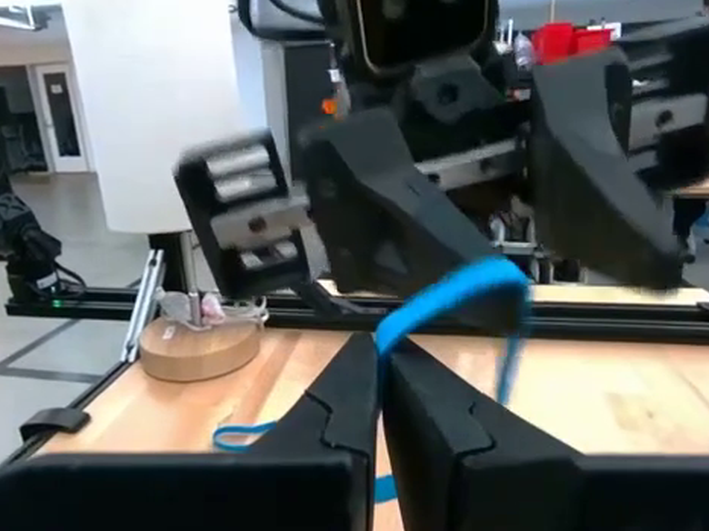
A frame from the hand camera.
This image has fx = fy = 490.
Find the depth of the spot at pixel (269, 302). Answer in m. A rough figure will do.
I'd say 0.69 m.
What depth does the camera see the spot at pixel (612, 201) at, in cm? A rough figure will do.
Depth: 11 cm.
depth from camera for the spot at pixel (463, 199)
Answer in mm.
I'd estimate 179 mm.
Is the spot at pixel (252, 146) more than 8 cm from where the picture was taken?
Yes
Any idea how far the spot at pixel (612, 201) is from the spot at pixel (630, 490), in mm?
Close to 93 mm.
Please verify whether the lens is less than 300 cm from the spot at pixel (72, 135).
No
